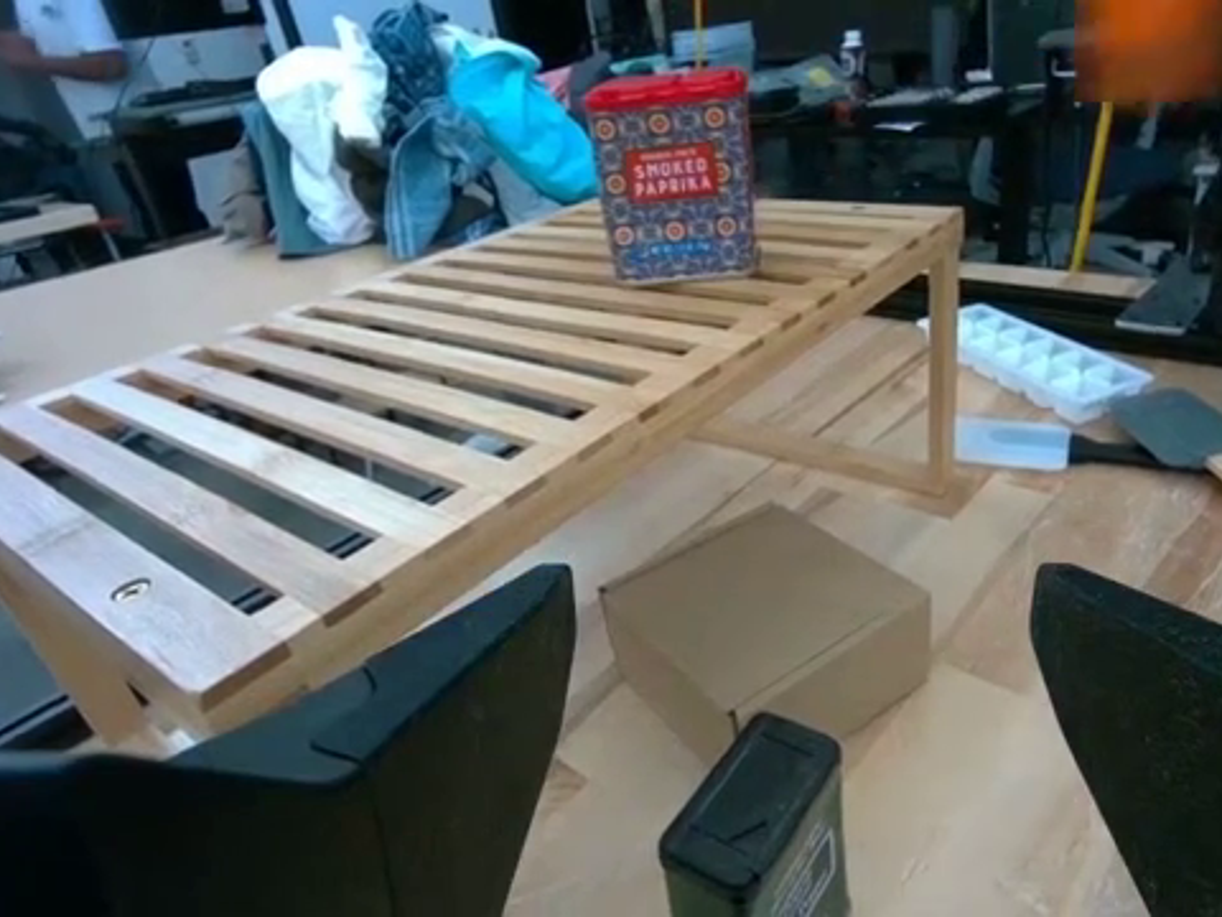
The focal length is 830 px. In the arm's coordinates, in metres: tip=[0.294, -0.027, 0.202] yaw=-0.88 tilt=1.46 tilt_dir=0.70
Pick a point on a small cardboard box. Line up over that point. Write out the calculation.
Small cardboard box: pixel (762, 622)
Where the gripper would land: below the picture
Offset right in the picture ~ -0.001 m
Offset up in the picture ~ 0.200 m
Picture right, in the arm's axes = (cos(yaw), sin(yaw)) = (cos(-0.88), sin(-0.88)) = (0.637, -0.771)
Picture up, in the arm's axes = (-sin(yaw), cos(yaw)) = (0.771, 0.637)
Move = offset right * picture right + offset up * picture up = -0.001 * (0.637, -0.771) + 0.200 * (0.771, 0.637) = (0.154, 0.128) m
Target = tip + move = (0.294, -0.027) + (0.154, 0.128) = (0.448, 0.101) m
Length of the move = sqrt(0.154**2 + 0.128**2) = 0.200 m
Lined up before moving (within 0.02 m)? 0.200 >= 0.02, so no
